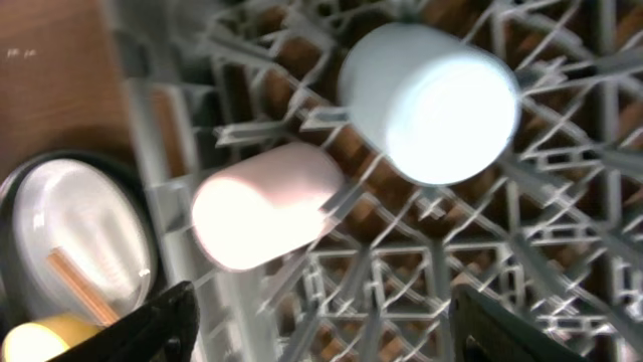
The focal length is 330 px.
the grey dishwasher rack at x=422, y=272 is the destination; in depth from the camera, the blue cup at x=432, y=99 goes farther
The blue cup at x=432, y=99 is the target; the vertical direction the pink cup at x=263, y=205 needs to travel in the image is up.
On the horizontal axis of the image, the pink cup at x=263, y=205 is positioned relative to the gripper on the left.
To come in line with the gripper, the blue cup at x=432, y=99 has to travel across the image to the left.
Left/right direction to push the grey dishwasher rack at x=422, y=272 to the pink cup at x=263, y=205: left.
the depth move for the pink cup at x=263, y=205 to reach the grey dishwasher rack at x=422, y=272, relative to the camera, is farther
